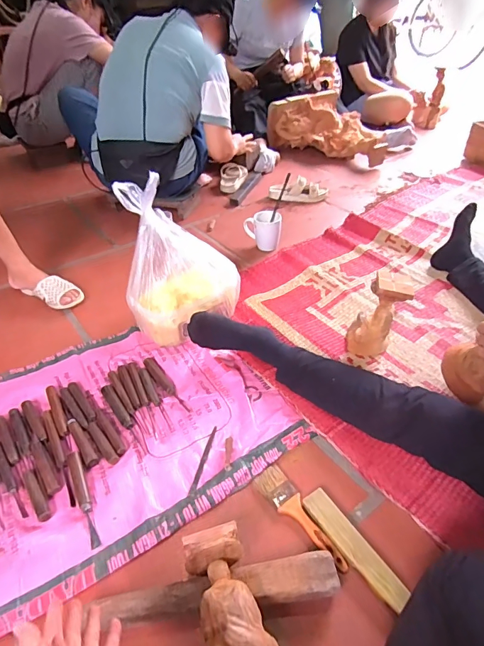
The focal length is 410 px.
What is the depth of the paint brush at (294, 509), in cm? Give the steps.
Edges: (262, 472), (348, 570)
Real size across the view ~ 20.3 cm
Size in pixels = sqrt((348 - 262)**2 + (570 - 472)**2) = 130 px
Depth = focal length * real size / size in pixels = 410 * 20.3 / 130 = 64.0 cm
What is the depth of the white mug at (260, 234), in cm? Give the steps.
Edges: (264, 210), (264, 252)
Real size across the view ~ 13.3 cm
Size in pixels = 252 - 210 = 42 px
Depth = focal length * real size / size in pixels = 410 * 13.3 / 42 = 129.8 cm
